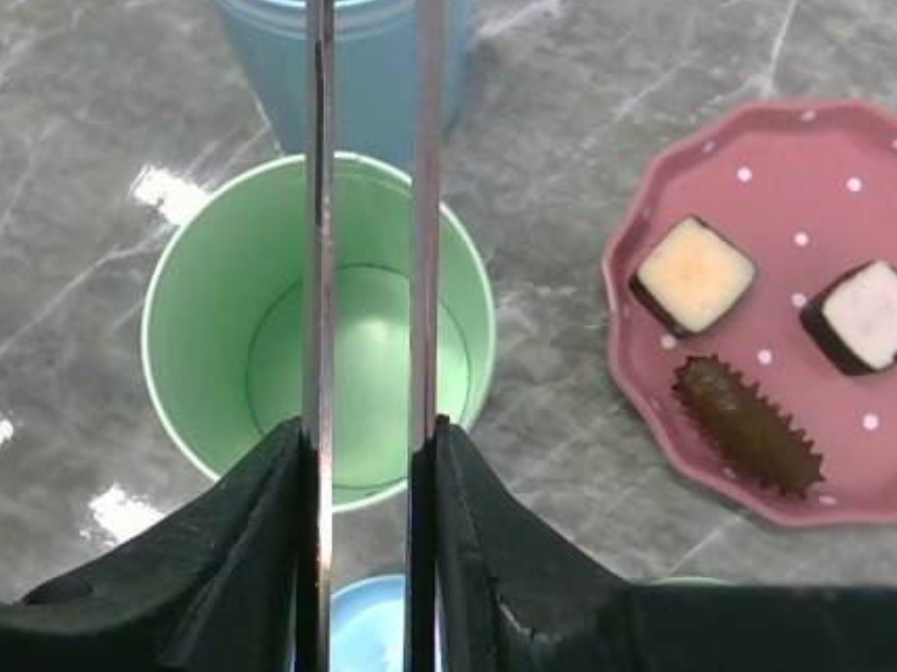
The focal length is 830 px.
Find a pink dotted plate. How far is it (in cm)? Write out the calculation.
Position in the image: (818, 185)
Edges: (813, 103), (829, 521)
Span in the image = sqrt((829 - 813)^2 + (521 - 103)^2) = 418 px
True span: about 19.1 cm
Depth = focal length * true span / span in the image = 830 * 19.1 / 418 = 37.9 cm
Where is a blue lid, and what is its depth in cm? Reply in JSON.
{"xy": [370, 605], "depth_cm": 37.4}
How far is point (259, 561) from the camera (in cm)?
9.6
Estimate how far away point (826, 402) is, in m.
0.377
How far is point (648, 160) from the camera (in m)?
0.404
